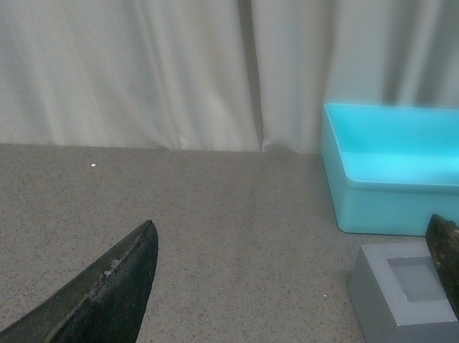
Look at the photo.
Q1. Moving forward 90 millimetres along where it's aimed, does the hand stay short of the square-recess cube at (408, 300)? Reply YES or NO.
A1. YES

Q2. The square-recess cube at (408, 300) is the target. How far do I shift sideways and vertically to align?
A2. Right 137 millimetres; down 199 millimetres

